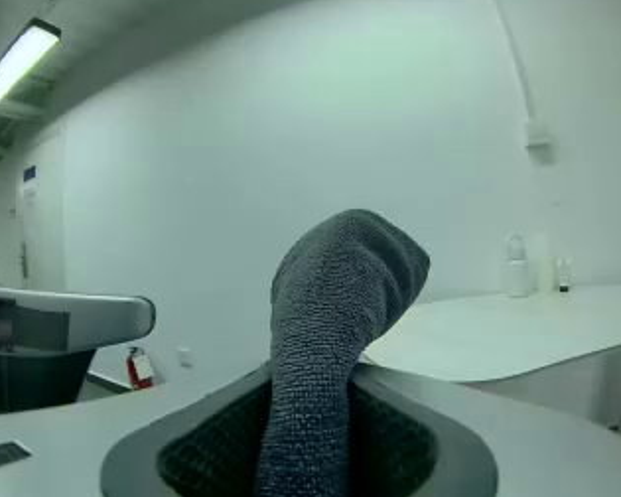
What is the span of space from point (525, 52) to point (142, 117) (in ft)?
6.521

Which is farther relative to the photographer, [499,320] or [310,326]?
[499,320]

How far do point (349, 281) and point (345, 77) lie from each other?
1269mm

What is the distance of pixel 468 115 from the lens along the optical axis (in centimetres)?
99.1

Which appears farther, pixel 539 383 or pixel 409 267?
pixel 539 383

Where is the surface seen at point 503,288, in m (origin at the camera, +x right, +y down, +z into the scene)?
(0.723, 0.163, 1.009)

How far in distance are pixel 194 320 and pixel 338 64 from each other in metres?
1.443

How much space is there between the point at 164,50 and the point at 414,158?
1592 millimetres

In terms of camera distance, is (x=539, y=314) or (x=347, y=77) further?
(x=347, y=77)

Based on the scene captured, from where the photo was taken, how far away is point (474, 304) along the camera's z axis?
0.945 m

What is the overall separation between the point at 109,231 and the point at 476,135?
2.095 m

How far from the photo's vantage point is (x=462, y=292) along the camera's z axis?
1064 mm

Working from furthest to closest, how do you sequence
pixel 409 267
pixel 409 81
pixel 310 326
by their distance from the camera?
pixel 409 81
pixel 409 267
pixel 310 326

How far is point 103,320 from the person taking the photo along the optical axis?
138mm

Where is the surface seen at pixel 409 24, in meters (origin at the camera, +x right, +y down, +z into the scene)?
(0.420, -0.930, 1.013)

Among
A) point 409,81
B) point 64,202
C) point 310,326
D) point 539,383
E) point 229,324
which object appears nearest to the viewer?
point 310,326

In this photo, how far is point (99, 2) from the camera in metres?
1.265

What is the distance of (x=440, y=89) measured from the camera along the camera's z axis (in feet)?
3.326

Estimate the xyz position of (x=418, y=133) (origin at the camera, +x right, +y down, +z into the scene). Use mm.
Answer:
(424, -443, 1064)

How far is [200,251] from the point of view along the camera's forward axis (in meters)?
1.464

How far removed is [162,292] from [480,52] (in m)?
1.936

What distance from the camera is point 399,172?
1107 mm

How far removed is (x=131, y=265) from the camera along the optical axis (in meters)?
1.661
